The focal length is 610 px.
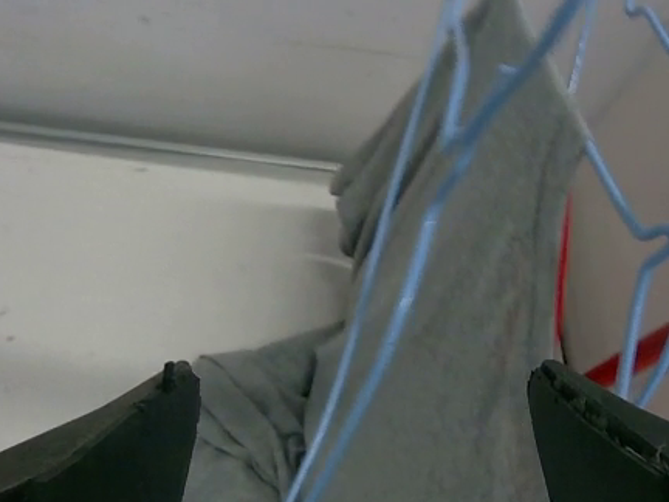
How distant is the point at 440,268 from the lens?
1.228ft

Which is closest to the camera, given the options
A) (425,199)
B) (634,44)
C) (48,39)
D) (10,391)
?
(425,199)

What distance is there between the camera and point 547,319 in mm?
269

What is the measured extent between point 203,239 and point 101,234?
9.9 centimetres

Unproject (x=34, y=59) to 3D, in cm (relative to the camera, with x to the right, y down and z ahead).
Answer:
(-29.5, -18.8, 62.2)

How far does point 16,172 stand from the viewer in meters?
0.631

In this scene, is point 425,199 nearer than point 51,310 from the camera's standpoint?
Yes

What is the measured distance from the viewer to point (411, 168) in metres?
0.451

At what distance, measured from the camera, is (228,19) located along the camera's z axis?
1.914 feet

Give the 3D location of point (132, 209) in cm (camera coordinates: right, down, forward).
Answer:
(-20.7, -4.2, 64.2)

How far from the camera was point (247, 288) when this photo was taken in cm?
63.1

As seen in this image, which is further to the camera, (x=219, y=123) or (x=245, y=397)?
(x=219, y=123)

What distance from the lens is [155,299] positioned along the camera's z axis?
60.5 centimetres

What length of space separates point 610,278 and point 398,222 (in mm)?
366

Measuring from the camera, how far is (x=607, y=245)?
0.709 metres

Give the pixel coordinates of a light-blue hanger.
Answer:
[401, 302]

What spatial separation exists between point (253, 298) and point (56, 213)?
0.695 ft

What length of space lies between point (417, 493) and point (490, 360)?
112 mm
